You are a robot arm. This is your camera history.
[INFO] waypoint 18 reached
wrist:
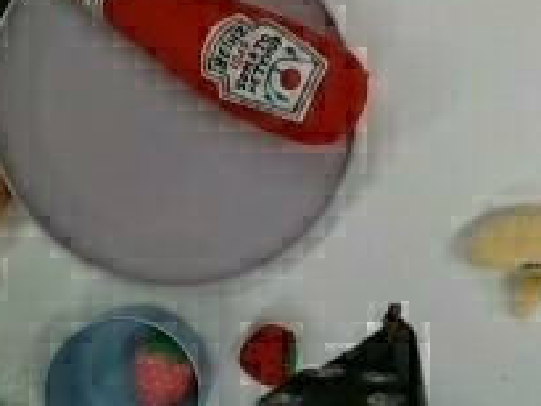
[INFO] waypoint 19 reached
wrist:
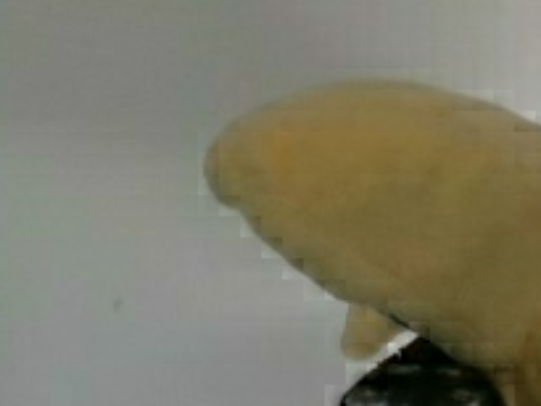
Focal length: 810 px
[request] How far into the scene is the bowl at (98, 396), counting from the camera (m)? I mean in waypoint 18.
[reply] 0.575
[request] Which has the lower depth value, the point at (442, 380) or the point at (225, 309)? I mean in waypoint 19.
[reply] point at (442, 380)
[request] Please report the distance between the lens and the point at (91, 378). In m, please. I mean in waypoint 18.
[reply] 0.575
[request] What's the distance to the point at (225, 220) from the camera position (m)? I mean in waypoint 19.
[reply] 0.272
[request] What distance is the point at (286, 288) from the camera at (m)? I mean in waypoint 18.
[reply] 0.575
